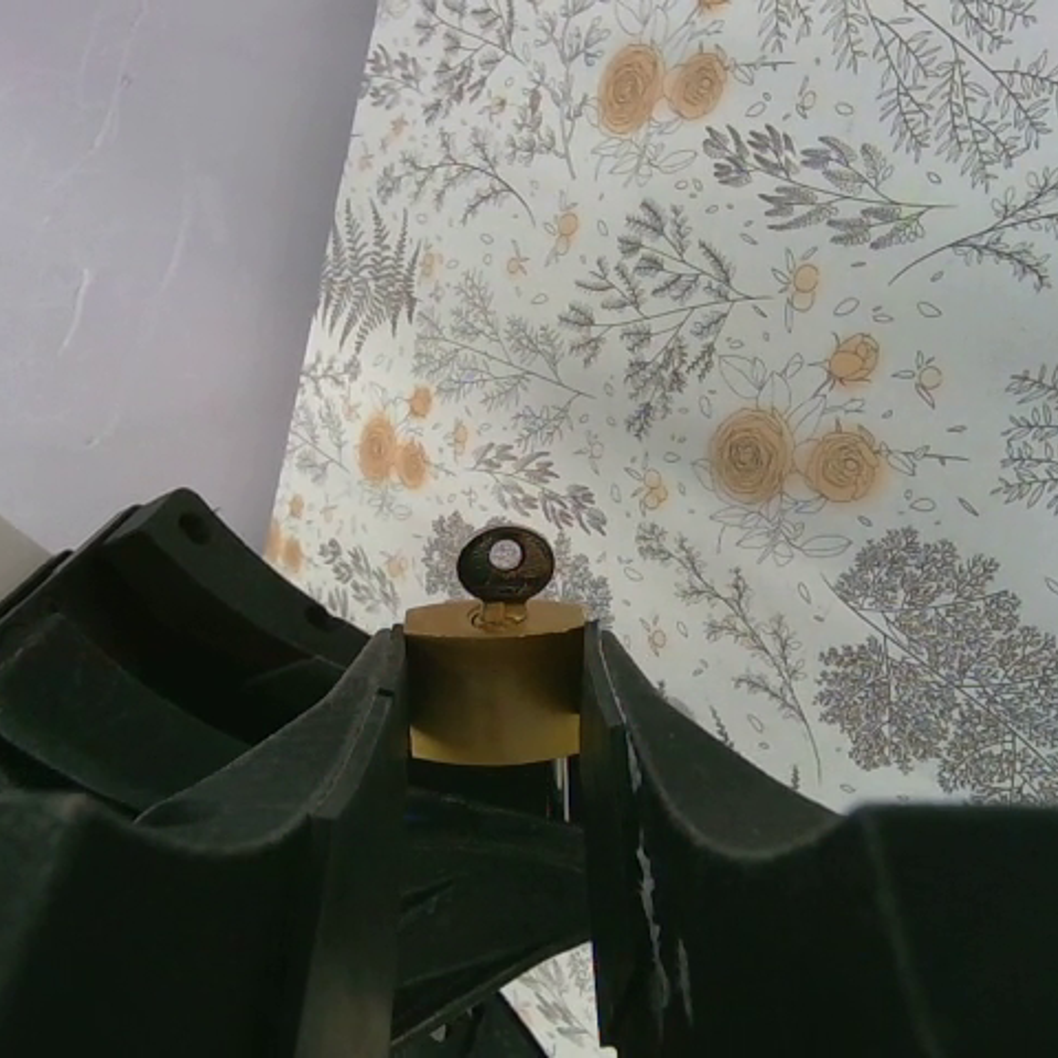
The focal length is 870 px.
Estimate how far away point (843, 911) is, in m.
0.035
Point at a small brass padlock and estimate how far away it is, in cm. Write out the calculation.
Pixel: (492, 660)
Endpoints: (494, 530), (494, 763)
Span in the image = 763 - 530 = 233 px
Actual span ≈ 4.0 cm
Distance = focal length · actual span / span in the image = 870 · 4.0 / 233 = 14.9 cm
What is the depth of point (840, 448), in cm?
32.3
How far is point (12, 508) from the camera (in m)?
0.605
